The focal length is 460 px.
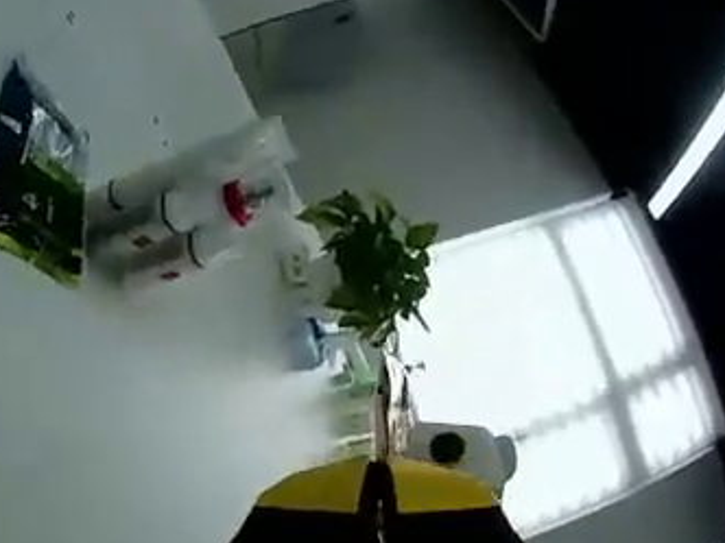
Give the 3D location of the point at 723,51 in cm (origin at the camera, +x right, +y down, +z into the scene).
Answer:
(184.6, -110.2, 161.1)

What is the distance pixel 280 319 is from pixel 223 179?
59.5 cm

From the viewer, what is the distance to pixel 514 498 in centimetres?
211.0

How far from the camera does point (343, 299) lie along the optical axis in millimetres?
1023

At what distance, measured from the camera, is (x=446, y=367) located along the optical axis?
7.900 ft

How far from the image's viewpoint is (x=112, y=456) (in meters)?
0.282

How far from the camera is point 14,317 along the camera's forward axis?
226 mm

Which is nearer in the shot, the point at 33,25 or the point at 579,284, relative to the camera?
the point at 33,25

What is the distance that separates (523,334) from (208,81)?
2108 mm

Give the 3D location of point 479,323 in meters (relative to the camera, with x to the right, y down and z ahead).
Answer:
(0.638, 0.290, 2.466)

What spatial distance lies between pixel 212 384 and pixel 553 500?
2239 mm

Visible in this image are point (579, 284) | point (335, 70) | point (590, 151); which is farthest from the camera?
point (335, 70)

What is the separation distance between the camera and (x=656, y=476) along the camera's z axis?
201.8 cm

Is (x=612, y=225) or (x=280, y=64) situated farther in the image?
(x=280, y=64)

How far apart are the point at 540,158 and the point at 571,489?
1.979 meters

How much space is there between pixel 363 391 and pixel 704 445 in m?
2.239

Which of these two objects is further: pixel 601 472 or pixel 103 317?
pixel 601 472

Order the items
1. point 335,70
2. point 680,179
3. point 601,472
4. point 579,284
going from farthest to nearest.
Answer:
1. point 335,70
2. point 579,284
3. point 601,472
4. point 680,179

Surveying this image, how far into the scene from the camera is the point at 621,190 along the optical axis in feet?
8.443

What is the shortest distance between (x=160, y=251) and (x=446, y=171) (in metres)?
2.531

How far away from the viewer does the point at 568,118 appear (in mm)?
2774

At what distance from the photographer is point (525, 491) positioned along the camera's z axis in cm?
211.4

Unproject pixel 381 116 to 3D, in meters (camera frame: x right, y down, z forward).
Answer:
(0.119, -1.007, 2.890)
